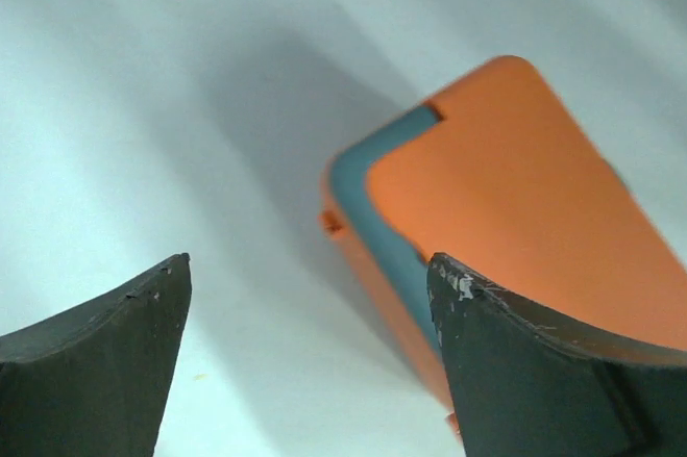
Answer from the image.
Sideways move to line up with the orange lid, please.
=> Right: 0.111 meters.
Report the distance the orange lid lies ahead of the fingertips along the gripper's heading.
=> 0.092 meters.
